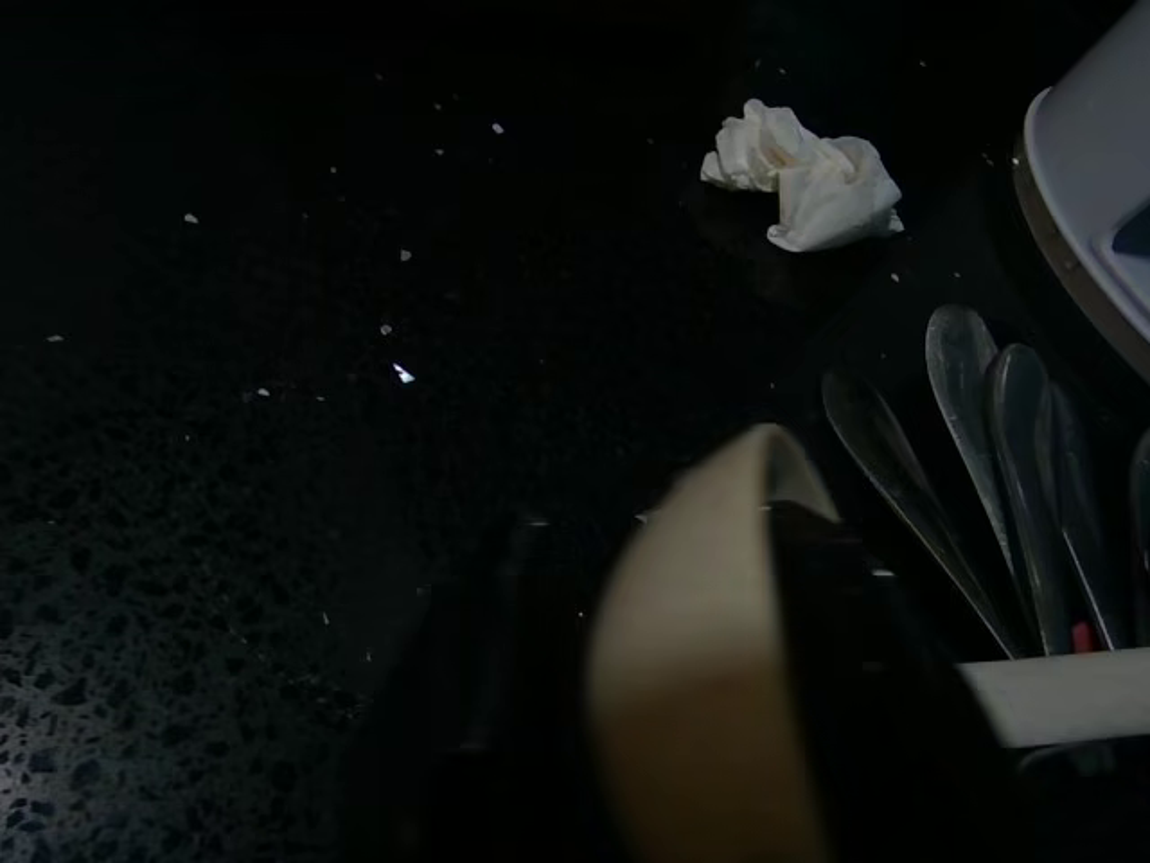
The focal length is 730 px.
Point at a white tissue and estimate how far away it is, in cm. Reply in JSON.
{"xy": [836, 189], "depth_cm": 23.8}
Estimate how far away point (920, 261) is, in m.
0.262
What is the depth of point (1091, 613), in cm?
16.9
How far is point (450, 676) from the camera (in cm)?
7.1
